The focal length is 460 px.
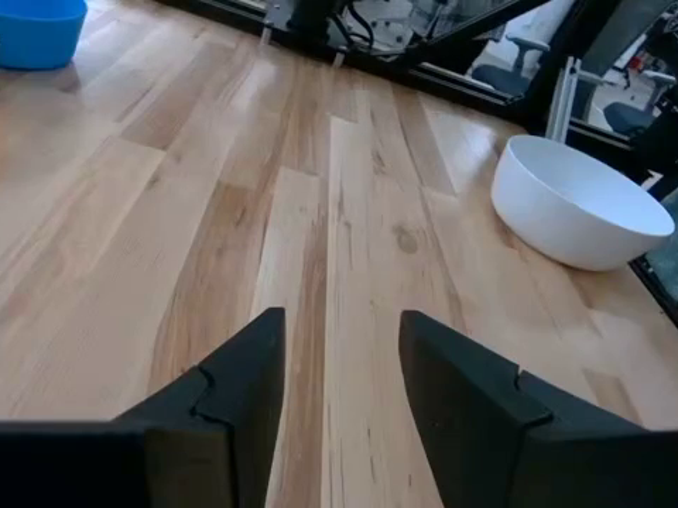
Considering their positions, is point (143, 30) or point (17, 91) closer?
point (17, 91)

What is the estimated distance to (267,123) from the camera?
44.3 cm

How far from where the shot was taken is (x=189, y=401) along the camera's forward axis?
63 millimetres

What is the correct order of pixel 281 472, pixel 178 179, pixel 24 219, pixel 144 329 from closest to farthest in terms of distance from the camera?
pixel 281 472
pixel 144 329
pixel 24 219
pixel 178 179

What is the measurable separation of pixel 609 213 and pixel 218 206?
0.388 metres

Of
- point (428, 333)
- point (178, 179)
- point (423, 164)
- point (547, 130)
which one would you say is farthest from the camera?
point (547, 130)

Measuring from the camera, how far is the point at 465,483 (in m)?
0.075

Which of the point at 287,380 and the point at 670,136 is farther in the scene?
the point at 670,136

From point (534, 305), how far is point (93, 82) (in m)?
0.415

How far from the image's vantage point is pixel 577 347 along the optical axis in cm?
33.7

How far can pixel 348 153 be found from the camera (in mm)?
452

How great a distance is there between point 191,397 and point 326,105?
50.8 centimetres

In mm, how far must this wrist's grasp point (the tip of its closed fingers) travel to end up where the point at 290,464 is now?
118

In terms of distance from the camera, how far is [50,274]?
0.227 metres

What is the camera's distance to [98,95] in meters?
0.376

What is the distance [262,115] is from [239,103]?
2.7 cm

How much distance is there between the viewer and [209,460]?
0.157 feet

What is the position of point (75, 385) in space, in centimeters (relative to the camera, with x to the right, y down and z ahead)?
(-11.5, 5.8, 19.0)

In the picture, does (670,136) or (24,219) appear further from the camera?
(670,136)

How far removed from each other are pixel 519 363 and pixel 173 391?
0.918 feet

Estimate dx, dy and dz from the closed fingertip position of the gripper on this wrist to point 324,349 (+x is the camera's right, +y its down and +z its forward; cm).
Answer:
(-1.1, 3.3, 14.6)

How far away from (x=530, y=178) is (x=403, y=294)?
6.89 inches

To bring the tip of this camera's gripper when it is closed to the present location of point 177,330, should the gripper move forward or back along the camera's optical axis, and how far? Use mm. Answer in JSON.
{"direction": "forward", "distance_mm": 120}

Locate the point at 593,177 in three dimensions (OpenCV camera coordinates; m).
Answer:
(0.265, -0.080, 0.496)

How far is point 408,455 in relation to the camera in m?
0.224

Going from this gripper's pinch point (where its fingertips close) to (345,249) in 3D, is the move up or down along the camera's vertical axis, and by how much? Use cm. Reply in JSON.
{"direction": "up", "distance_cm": 2.4}

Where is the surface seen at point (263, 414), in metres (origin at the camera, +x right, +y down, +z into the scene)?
(-0.013, 0.027, 0.077)
